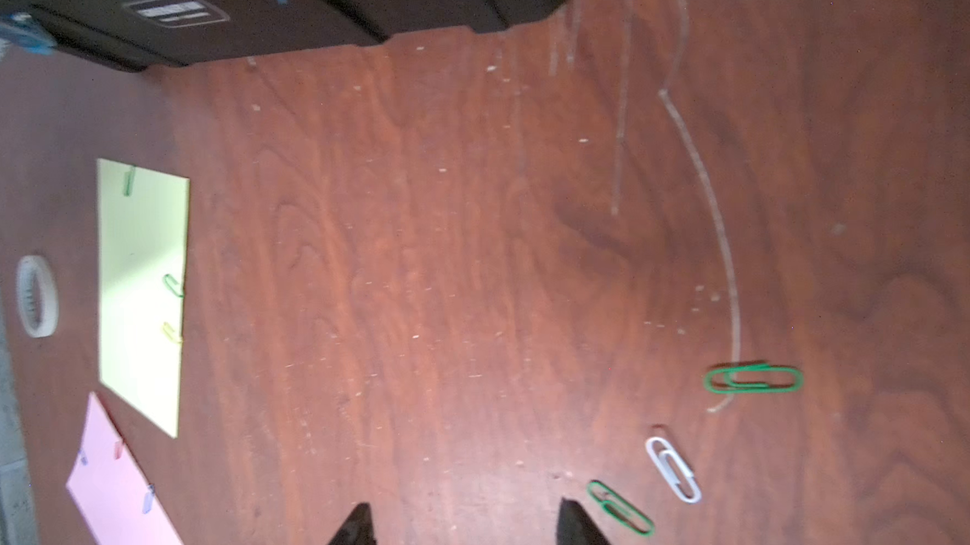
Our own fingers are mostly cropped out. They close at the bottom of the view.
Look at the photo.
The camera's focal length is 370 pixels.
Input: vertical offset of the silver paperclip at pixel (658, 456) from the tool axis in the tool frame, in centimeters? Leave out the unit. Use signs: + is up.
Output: -2.5
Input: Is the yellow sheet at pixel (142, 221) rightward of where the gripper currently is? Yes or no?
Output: no
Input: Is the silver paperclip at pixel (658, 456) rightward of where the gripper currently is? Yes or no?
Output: yes
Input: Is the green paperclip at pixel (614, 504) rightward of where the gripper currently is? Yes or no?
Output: yes
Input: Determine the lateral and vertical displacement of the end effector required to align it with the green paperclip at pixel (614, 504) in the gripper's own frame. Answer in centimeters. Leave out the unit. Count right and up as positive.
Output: [6.0, -4.8]
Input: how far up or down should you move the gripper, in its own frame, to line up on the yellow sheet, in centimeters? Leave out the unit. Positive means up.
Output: 1.4
